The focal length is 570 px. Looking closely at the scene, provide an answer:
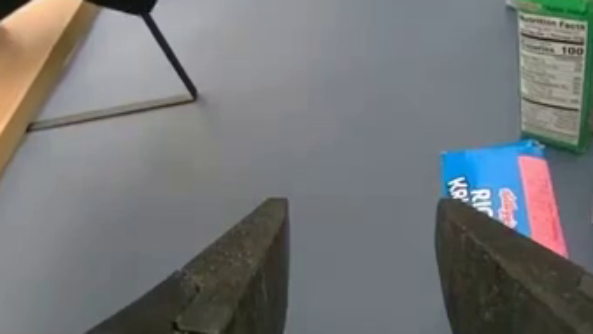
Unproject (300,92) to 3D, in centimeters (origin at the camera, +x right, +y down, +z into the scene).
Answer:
(0.4, -6.2, 47.1)

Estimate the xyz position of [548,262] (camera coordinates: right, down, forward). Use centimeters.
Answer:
(3.4, 1.3, 7.7)

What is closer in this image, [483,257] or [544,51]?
[483,257]

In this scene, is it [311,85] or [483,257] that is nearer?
[483,257]

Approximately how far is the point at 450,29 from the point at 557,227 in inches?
11.96

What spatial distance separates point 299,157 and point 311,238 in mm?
73

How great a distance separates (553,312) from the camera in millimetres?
65

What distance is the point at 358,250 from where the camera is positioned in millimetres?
356

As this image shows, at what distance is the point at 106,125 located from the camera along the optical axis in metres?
0.531

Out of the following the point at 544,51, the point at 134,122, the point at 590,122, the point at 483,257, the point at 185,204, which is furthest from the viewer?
the point at 134,122

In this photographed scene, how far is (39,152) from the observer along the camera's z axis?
540mm

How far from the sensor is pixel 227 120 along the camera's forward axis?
478 millimetres

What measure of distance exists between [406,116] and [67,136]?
32.3 cm

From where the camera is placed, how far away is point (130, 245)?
1.394 feet

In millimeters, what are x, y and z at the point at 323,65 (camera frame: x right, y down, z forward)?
(23, -87, 481)

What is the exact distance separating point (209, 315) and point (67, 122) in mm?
539

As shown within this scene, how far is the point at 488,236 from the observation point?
87mm

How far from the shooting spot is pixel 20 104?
1.042 feet

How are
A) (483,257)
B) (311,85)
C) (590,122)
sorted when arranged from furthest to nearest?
(311,85)
(590,122)
(483,257)

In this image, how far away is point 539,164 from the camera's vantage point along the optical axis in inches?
8.27

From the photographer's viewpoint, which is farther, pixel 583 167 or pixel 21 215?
pixel 21 215

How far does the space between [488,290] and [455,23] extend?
0.417 m

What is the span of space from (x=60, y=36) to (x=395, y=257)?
24.8 cm
